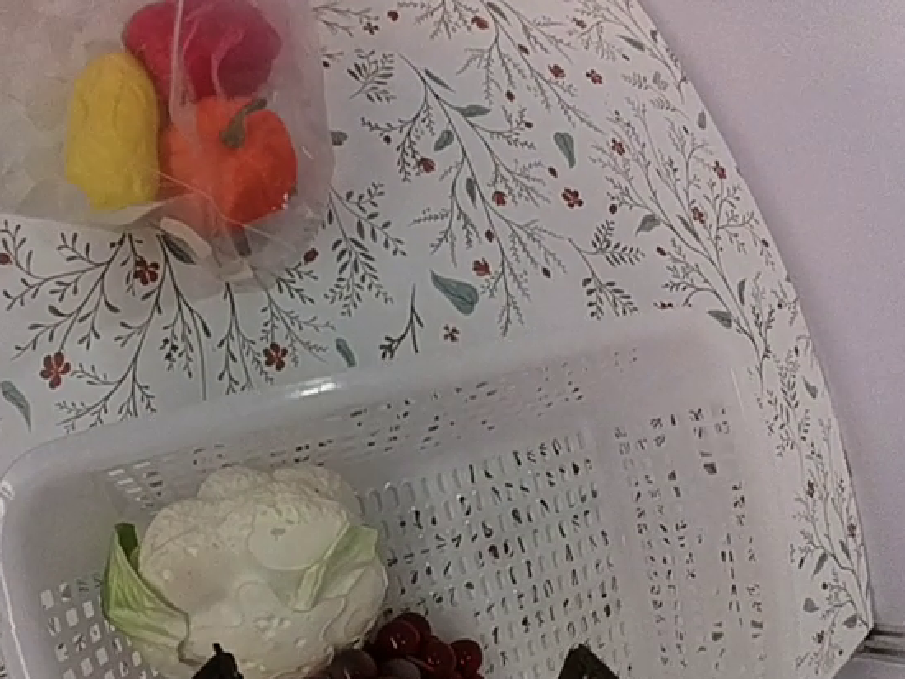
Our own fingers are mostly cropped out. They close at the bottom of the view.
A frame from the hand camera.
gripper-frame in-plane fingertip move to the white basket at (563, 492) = Right by 10.2 cm, then down by 10.5 cm
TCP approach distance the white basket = 20.3 cm
